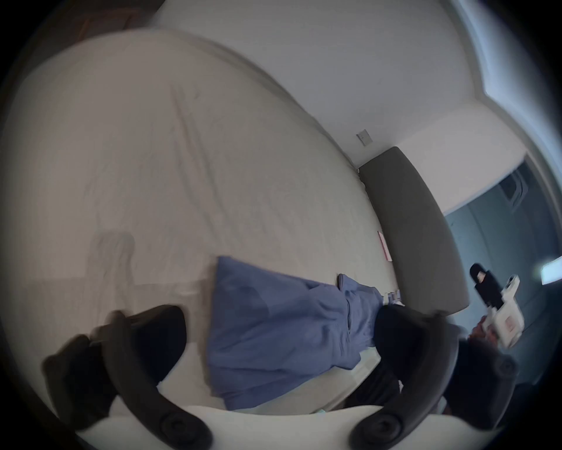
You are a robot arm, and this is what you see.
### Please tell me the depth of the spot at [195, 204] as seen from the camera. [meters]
Maybe 0.177 m.

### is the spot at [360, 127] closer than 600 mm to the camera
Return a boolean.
False

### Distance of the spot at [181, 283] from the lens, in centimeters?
Estimated at 13.2 cm.

